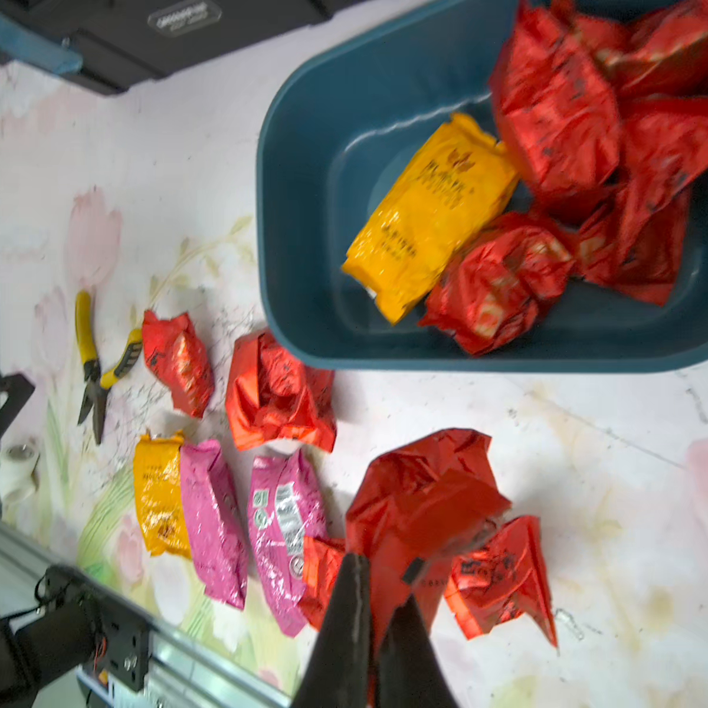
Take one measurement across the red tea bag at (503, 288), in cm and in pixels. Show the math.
True size ≈ 4.9 cm
Edges: (464, 253), (536, 318)
Apparent size = √((536 - 464)² + (318 - 253)²) = 97 px
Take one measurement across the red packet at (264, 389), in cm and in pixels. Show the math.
True size ≈ 7.9 cm
Edges: (228, 389), (331, 391)
Apparent size = √((331 - 228)² + (391 - 389)²) = 103 px
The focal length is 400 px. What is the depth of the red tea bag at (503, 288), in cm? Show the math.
Depth = focal length · true size / apparent size = 400 · 4.9 / 97 = 20.2 cm
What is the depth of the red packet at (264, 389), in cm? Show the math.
Depth = focal length · true size / apparent size = 400 · 7.9 / 103 = 30.7 cm
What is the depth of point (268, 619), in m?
0.340
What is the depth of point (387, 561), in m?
0.076
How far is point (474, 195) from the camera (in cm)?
21.9
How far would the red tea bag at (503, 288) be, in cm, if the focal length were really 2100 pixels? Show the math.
Depth = focal length · true size / apparent size = 2100 · 4.9 / 97 = 106.1 cm
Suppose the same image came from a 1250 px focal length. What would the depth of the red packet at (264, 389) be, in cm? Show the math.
Depth = focal length · true size / apparent size = 1250 · 7.9 / 103 = 95.9 cm
